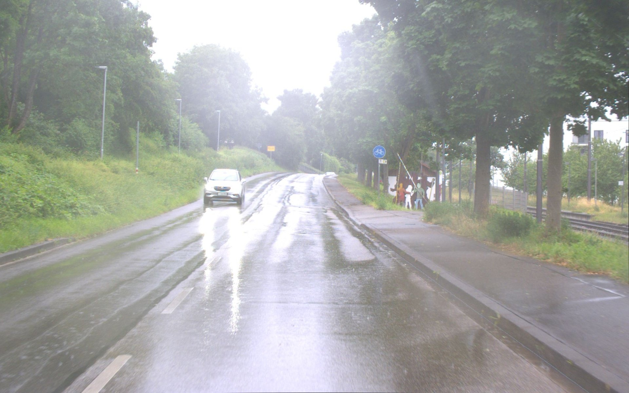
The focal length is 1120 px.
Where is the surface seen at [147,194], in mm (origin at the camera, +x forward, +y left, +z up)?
(41459, 6073, -55)

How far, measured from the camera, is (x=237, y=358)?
31.5 feet

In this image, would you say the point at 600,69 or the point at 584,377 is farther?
the point at 600,69

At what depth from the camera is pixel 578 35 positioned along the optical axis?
66.4 feet

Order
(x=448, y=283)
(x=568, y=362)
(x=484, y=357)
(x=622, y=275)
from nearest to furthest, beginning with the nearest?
(x=568, y=362) → (x=484, y=357) → (x=622, y=275) → (x=448, y=283)

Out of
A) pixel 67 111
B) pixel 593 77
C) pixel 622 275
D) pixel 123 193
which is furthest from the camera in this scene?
pixel 67 111

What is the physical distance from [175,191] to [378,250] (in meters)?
25.9

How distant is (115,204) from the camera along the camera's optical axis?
3473 centimetres

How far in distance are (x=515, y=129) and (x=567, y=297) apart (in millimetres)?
18167

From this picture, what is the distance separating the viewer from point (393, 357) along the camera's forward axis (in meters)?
9.73

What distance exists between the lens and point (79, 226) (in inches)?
1027

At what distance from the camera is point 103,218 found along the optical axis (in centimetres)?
2957

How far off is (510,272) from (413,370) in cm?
761

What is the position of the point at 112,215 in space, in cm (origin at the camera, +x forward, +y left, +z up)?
(3136, 559, -62)

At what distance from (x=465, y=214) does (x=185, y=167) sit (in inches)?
1518

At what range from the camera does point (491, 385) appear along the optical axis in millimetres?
8514

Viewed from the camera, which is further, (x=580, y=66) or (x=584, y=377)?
(x=580, y=66)

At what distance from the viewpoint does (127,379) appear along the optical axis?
8.62 m

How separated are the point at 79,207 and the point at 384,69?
96.8ft

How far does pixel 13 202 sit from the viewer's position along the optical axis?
25215 millimetres

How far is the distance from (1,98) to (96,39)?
10523 mm

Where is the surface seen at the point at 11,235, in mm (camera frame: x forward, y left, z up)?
(21207, 5690, -811)

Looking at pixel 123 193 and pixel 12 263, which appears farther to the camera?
pixel 123 193
